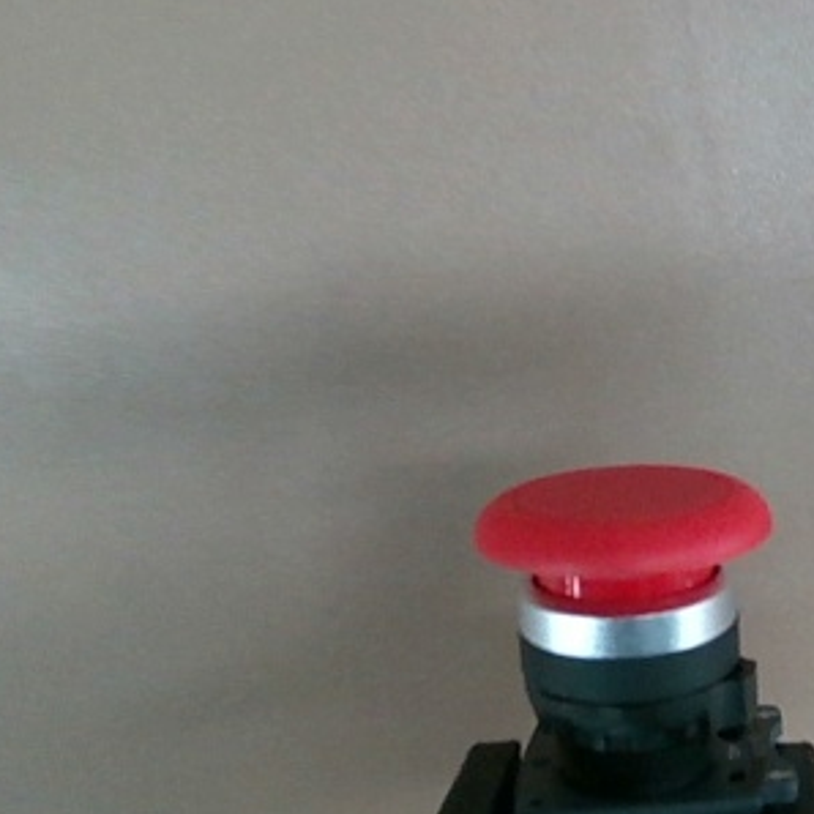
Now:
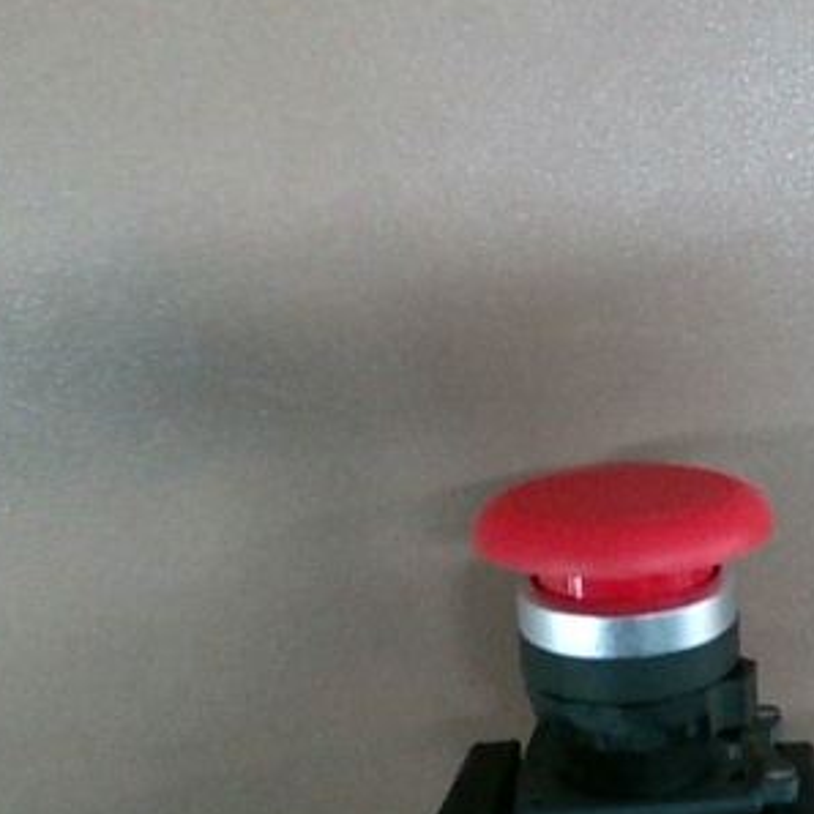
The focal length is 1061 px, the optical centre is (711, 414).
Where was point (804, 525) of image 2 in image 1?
out of view
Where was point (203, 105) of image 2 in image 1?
[570, 130]
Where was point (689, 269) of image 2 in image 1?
out of view
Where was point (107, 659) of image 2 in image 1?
[492, 483]
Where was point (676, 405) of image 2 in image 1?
out of view
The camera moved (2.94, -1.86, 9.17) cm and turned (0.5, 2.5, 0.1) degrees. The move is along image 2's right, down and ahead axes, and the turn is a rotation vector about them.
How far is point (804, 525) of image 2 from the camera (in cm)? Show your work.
Match in image 1: out of view, so can't triangulate
Depth ≈ 16.6 cm
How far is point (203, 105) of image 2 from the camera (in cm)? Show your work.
Match in image 1: (570, 130)
Lens distortion: small
Without the rotation = (570, 130) rotated by (-0.5, -2.5, -0.1) degrees = (522, 138)
Parallax in x = 522 - 203 = 319 px
Pixels from centre = 522 - 711 = -189 px
Depth = (focal length × move right - pixels from centre × move ahead) / parallax = (1061 × 2.94 - (-189) × 9.17) / 319 = (3119.34 - (-1733.13)) / 319 = 4852.47 / 319 = 15.2 cm
